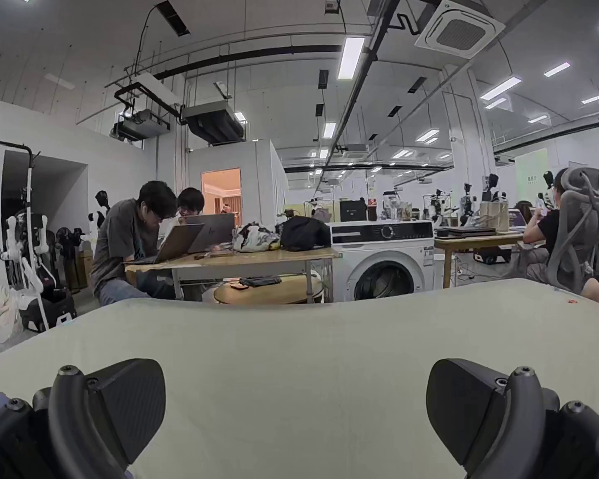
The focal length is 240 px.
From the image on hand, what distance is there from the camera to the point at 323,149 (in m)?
8.12

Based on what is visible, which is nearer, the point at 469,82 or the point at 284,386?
the point at 284,386

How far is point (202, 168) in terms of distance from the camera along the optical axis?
226.47 inches

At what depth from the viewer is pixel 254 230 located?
1167 millimetres

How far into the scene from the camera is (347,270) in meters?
1.17

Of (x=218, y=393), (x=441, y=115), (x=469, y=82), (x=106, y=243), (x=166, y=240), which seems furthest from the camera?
(x=441, y=115)

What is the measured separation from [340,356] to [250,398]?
0.23 m

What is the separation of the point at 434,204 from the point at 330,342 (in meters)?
6.52

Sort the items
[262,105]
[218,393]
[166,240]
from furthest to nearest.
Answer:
[262,105] > [166,240] > [218,393]

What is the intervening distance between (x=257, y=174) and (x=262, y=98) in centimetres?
303.5

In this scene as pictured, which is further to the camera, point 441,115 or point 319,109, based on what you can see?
point 319,109

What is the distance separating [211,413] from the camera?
30.6cm

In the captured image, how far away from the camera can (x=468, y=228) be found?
1.21m

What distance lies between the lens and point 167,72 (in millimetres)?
3100

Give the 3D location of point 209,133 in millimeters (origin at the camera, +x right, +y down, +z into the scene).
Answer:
(-2080, -2493, 4899)

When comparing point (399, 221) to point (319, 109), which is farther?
point (319, 109)

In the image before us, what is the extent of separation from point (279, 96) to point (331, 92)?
1.69m

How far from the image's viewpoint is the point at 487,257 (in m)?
3.14

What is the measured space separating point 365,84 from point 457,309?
25.157ft

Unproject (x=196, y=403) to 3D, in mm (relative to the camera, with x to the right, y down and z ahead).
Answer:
(-181, 290, 324)

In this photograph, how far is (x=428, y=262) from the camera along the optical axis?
116.7 cm

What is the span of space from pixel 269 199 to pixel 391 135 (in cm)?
525.4

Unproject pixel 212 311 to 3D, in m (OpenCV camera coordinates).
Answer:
(-0.328, 0.273, 0.826)
